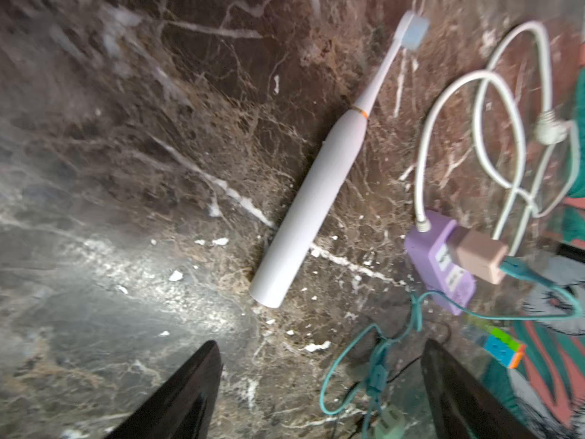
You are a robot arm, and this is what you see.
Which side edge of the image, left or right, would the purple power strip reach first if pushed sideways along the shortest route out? Right
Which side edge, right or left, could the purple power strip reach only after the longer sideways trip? Left
